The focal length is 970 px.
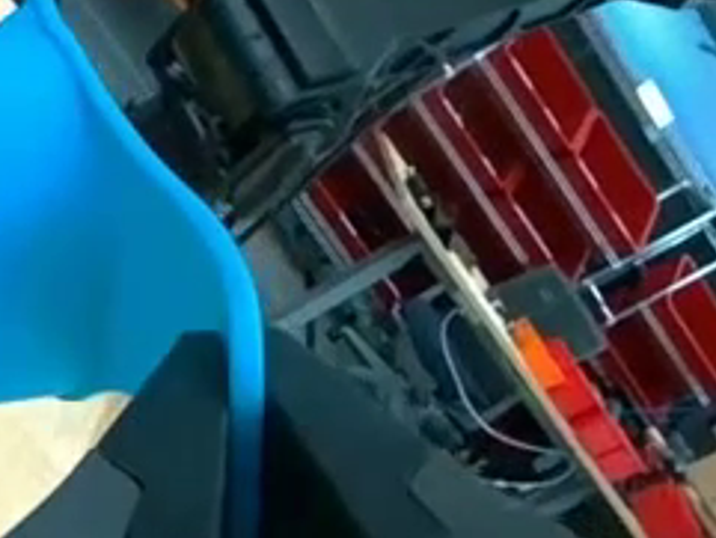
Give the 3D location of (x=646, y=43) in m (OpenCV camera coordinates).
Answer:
(1.137, -0.931, 4.240)

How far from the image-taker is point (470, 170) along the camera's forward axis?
4.145m

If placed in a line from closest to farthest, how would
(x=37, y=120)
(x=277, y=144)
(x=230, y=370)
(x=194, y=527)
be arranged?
(x=194, y=527) < (x=230, y=370) < (x=37, y=120) < (x=277, y=144)

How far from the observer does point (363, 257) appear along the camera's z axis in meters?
3.781

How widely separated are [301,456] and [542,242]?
4.261 meters

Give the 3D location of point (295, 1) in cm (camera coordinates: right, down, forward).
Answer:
(-2.8, -11.8, 42.4)

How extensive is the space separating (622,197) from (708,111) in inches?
19.66

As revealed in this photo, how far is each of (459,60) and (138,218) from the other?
423mm

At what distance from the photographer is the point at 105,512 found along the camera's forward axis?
6.4 cm

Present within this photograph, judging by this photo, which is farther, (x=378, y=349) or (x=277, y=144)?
(x=378, y=349)

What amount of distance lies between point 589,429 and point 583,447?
6.0 centimetres

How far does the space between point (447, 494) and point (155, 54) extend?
15.99 inches

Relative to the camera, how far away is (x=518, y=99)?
411.5 cm

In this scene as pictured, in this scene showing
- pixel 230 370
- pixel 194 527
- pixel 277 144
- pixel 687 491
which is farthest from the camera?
pixel 687 491

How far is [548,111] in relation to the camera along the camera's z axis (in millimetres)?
4167

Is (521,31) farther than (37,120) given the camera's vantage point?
Yes

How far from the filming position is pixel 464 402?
12.138 ft

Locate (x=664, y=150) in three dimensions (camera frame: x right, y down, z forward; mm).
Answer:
(1212, -499, 4316)

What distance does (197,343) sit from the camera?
10.0 cm

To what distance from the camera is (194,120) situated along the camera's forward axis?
1.411 feet

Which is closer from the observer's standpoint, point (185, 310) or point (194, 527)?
point (194, 527)

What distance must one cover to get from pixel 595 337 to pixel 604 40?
1.252m

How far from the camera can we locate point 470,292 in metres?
3.155
